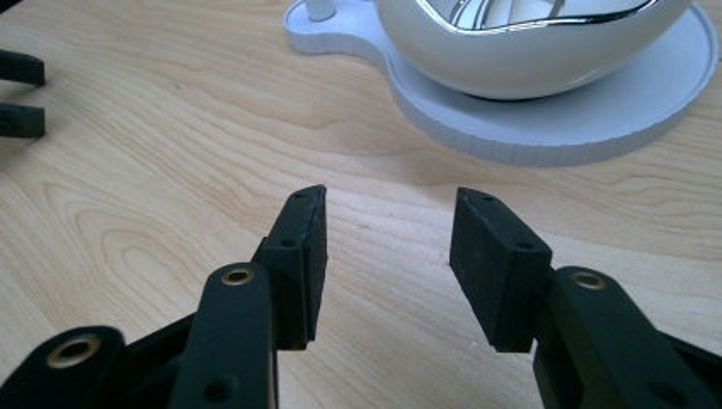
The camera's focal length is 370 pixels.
Query: Give me the range from the camera to the bowl at [528, 51]. Use centimeters. Digits only.
Result: 13.3
Query: Give me the range from the camera to point [281, 297]. Use centimeters. Digits only.
Result: 7.6
Query: Give me the range from the camera to point [60, 41]. Use centimeters. Digits only.
Result: 35.7
Query: Give me the range from the camera to point [566, 256]. Use centimeters. Digits only.
Result: 15.4
Query: Give me the range from the camera to point [339, 297]. Use centimeters. Digits only.
Result: 16.3
Query: Give me the range from the camera to point [159, 357]. Use centimeters. Digits only.
Result: 6.4
Query: For this photo, is point [176, 282] or point [213, 128] closer to the camera?
Result: point [176, 282]
